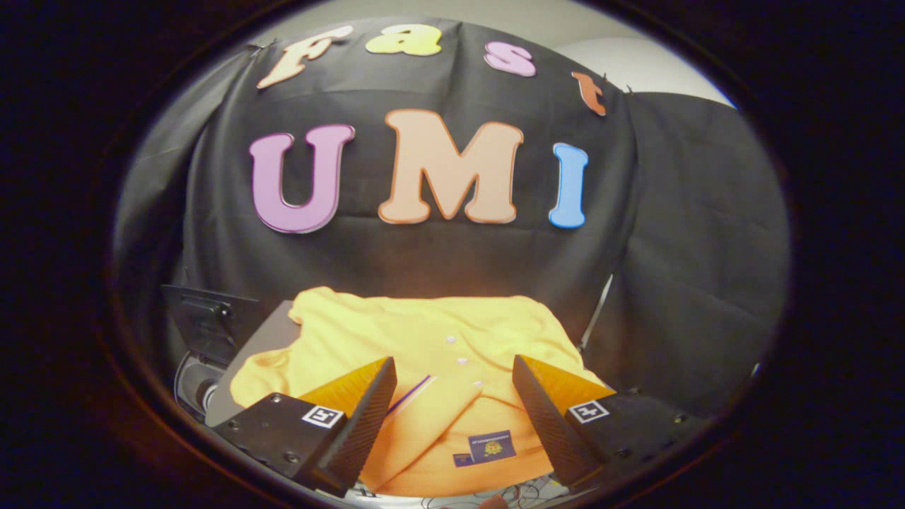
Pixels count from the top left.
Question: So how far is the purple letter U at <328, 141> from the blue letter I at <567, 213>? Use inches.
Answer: Going straight from the purple letter U at <328, 141> to the blue letter I at <567, 213> covers 26.0 in.

